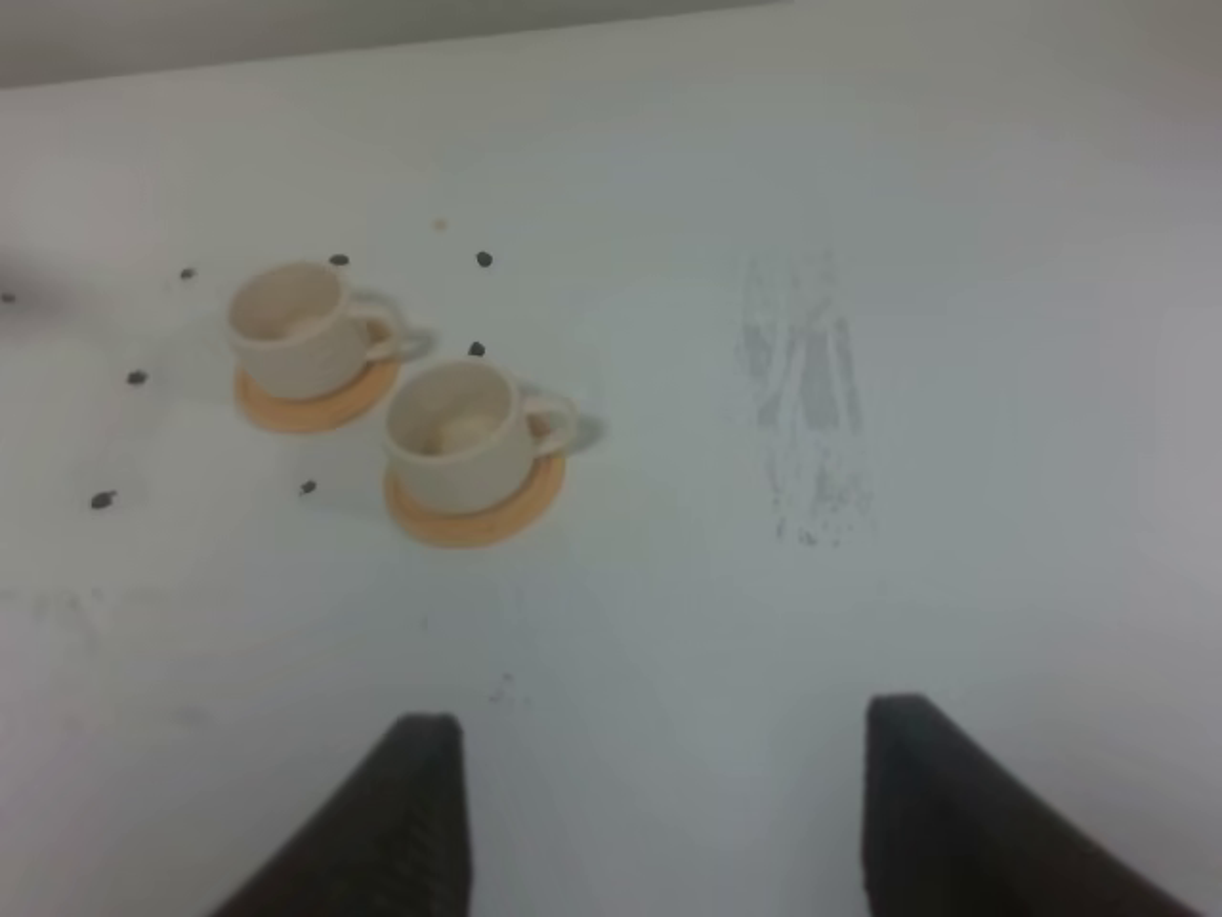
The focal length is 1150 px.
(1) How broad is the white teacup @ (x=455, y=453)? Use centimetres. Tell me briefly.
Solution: The white teacup @ (x=455, y=453) has a width of 5.9 cm.
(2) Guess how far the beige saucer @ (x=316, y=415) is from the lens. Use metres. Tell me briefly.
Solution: From the lens, the beige saucer @ (x=316, y=415) is about 0.497 m away.
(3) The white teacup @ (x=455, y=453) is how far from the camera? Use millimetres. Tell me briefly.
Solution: The camera is separated from the white teacup @ (x=455, y=453) by 420 mm.
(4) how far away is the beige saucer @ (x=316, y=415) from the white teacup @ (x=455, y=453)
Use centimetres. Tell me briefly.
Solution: The estimated distance from the beige saucer @ (x=316, y=415) to the white teacup @ (x=455, y=453) is 10.6 cm.
